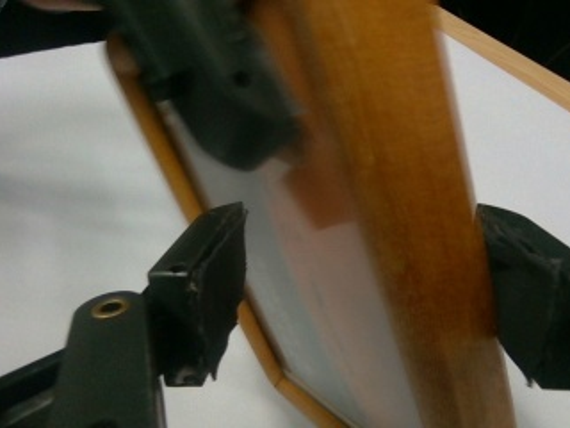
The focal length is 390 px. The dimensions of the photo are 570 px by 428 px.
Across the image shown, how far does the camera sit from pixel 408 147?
62mm

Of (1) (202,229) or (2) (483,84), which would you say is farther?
(2) (483,84)

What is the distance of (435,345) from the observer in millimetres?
74

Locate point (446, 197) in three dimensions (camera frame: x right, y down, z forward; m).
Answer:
(0.029, -0.003, 0.067)

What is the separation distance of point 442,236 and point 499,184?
0.856 feet

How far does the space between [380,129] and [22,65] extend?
1.556 feet

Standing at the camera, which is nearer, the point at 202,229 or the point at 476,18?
the point at 202,229

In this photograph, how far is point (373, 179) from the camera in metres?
0.063

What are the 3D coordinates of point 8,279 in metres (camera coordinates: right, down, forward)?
(-0.165, 0.039, 0.244)

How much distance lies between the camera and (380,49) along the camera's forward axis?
57 mm

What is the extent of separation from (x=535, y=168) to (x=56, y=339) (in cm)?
35.4

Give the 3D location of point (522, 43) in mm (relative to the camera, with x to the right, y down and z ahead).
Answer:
(816, -584, 1254)

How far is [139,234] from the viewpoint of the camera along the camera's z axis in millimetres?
266

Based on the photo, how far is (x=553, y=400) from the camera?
0.608ft

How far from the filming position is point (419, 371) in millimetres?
78

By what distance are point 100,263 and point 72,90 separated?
21.9 centimetres

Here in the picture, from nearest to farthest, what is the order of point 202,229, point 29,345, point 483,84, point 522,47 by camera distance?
point 202,229, point 29,345, point 483,84, point 522,47

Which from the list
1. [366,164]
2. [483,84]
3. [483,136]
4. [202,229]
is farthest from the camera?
[483,84]

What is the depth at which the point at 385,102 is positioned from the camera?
0.059 m

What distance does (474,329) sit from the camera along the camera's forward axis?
0.078 meters

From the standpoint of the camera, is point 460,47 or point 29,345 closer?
point 29,345

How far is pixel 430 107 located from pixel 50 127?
36.5 cm
